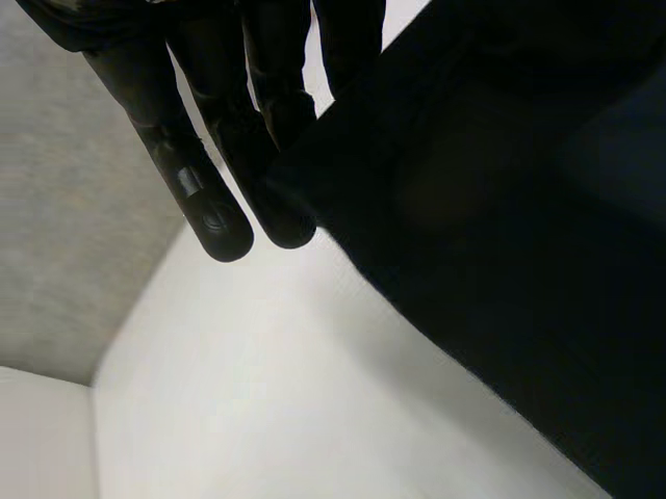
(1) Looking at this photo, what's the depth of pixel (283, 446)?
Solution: Approximately 278 mm
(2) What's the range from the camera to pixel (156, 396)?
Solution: Approximately 452 mm
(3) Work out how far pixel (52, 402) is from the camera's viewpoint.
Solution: Approximately 557 mm
